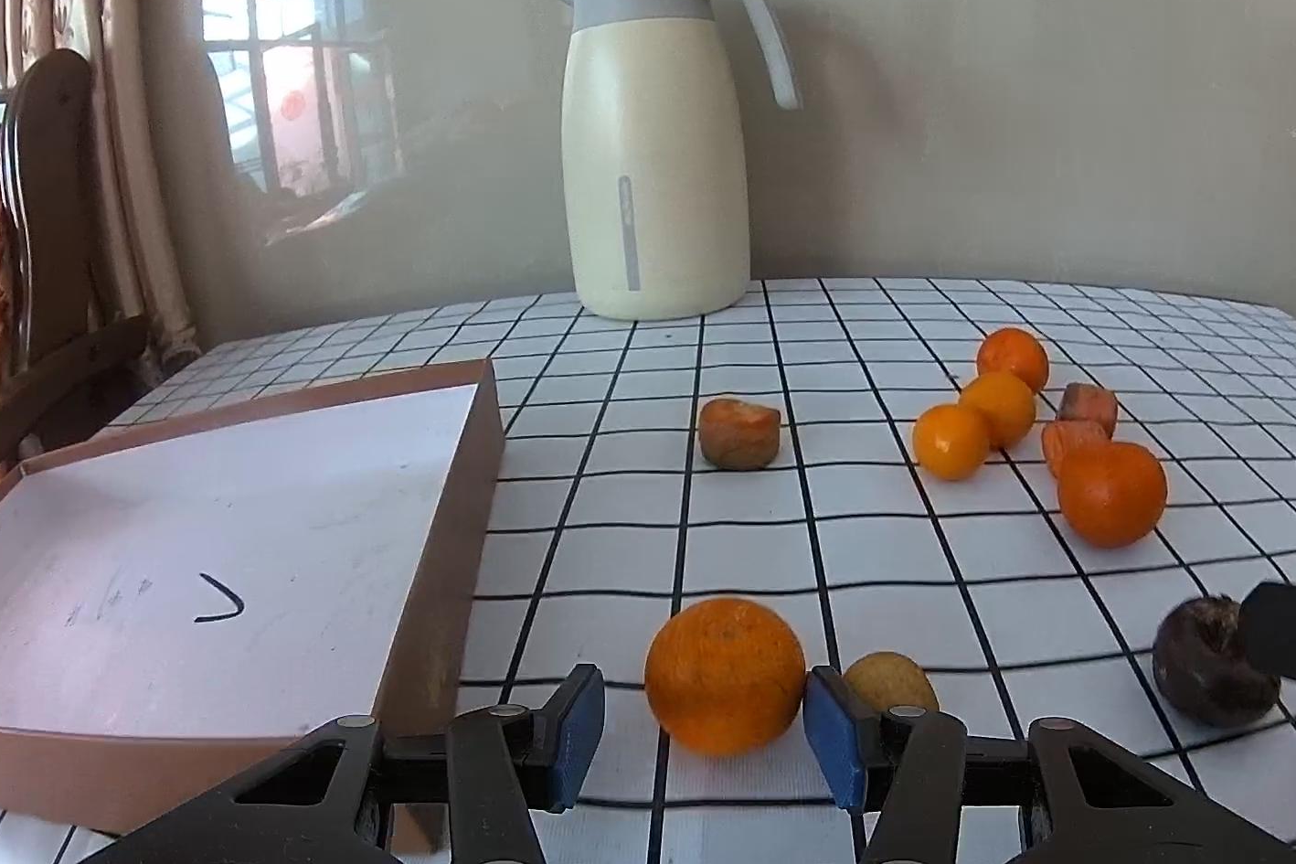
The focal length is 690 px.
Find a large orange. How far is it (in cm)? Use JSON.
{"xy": [725, 677], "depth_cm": 13.9}
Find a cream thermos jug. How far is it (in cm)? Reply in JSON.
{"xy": [654, 160], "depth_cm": 40.5}
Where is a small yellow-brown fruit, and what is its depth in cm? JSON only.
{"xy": [889, 683], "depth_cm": 14.4}
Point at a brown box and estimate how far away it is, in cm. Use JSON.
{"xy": [449, 562], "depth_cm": 19.7}
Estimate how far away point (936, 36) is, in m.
0.46
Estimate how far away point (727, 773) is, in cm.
16.2
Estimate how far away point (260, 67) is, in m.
0.46
